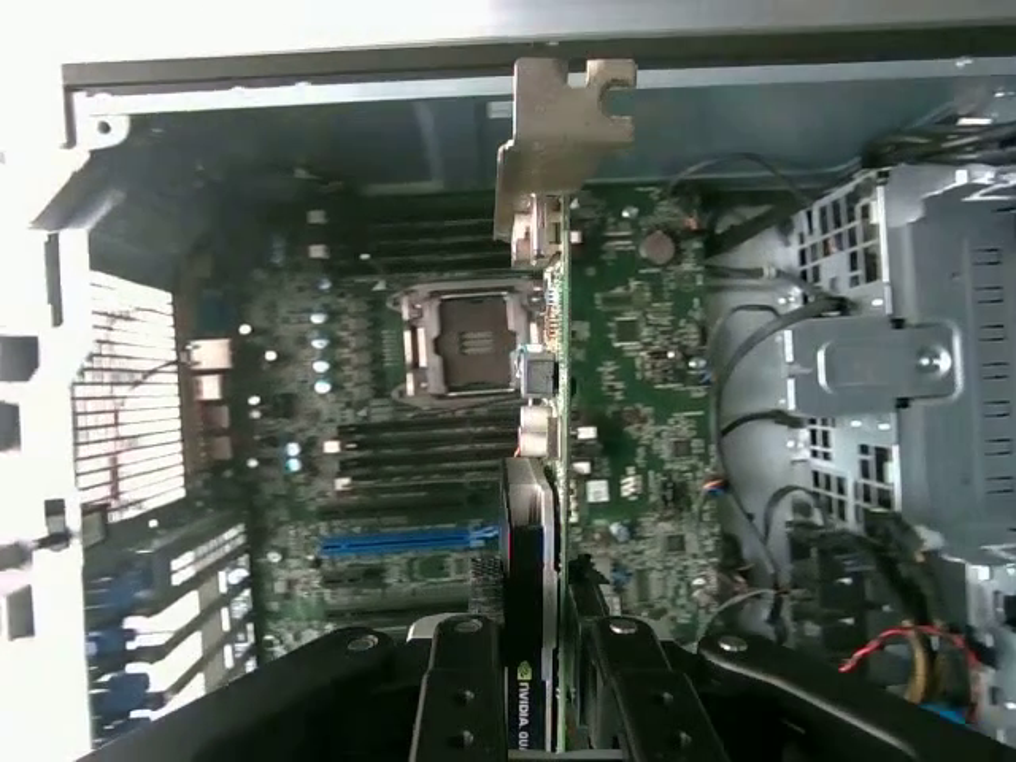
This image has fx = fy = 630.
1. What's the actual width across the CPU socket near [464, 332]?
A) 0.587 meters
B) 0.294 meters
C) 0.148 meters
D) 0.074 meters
D
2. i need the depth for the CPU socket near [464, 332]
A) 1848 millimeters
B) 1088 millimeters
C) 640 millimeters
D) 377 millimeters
D
